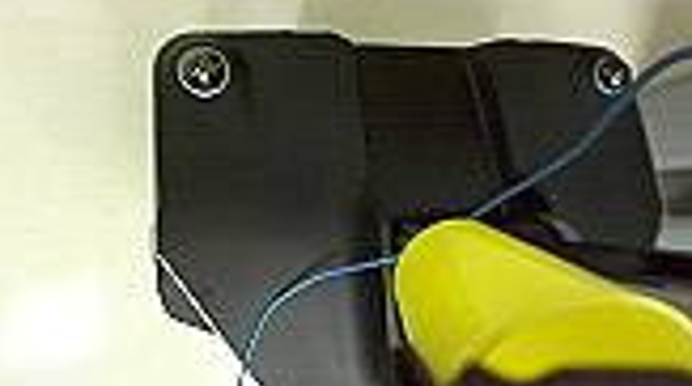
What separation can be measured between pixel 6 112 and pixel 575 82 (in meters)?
0.879

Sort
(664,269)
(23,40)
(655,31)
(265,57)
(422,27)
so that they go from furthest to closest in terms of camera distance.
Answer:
(655,31), (422,27), (23,40), (265,57), (664,269)

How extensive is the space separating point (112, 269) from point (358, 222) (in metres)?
0.475

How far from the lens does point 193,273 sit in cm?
38.0

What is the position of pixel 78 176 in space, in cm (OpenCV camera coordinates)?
(-44.6, -2.8, 64.5)

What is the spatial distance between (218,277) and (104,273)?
0.383 meters

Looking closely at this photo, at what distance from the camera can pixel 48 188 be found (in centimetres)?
63.7

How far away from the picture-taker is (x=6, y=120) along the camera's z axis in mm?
631

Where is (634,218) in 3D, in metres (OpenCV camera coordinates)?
(0.390, 0.035, 0.518)

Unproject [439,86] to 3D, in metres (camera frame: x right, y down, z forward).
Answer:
(0.128, -0.146, 0.528)

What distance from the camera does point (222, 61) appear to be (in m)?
0.422

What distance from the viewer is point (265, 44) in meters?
0.442

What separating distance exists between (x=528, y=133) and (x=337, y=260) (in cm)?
30.4

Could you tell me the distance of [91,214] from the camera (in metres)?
0.646

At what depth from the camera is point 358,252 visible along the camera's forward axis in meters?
0.408

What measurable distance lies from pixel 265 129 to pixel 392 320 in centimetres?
24.0

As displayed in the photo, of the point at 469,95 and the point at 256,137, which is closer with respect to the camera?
the point at 256,137

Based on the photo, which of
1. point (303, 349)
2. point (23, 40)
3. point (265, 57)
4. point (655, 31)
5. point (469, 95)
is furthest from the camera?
point (655, 31)

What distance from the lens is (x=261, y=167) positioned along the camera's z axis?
0.414m

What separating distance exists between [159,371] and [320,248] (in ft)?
1.463

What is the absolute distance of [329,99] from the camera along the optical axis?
44.3cm

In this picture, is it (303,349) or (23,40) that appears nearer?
(303,349)

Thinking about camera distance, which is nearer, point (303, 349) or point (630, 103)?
point (303, 349)
